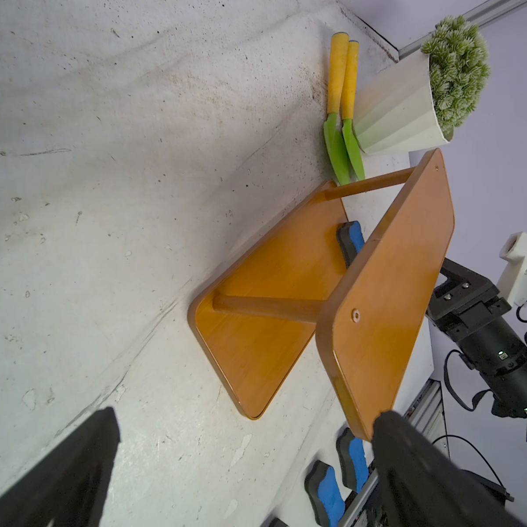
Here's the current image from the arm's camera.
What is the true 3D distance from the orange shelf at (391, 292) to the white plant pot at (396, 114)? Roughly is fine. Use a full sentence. The estimated distance from the white plant pot to the orange shelf is 34 cm.
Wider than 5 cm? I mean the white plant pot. Yes
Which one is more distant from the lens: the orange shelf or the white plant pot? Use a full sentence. Between the white plant pot and the orange shelf, the one that lies farther from the camera is the white plant pot.
